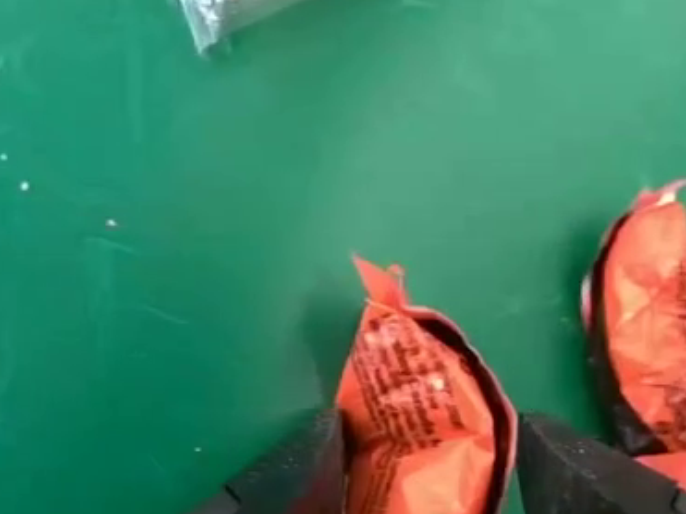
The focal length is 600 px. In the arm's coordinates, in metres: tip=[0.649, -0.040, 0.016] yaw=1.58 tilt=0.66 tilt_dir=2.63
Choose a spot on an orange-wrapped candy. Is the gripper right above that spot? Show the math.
Orange-wrapped candy: at (416, 439)
Spot straight below the gripper: (432, 437)
Gap right in the picture ~ -0.009 m
Gap up in the picture ~ -0.001 m
Picture right, in the arm's axes = (cos(yaw), sin(yaw)) = (cos(1.58), sin(1.58)) = (-0.009, 1.000)
Picture up, in the arm's axes = (-sin(yaw), cos(yaw)) = (-1.000, -0.009)
Move = gap right * picture right + gap up * picture up = -0.009 * (-0.009, 1.000) + (-0.001) * (-1.000, -0.009) = (0.001, -0.009) m
Target = tip + move = (0.649, -0.040) + (0.001, -0.009) = (0.650, -0.049) m
Length of the move = sqrt(0.001**2 + (-0.009)**2) = 0.009 m
Lined up (within 0.02 m)? 0.009 < 0.02, so yes
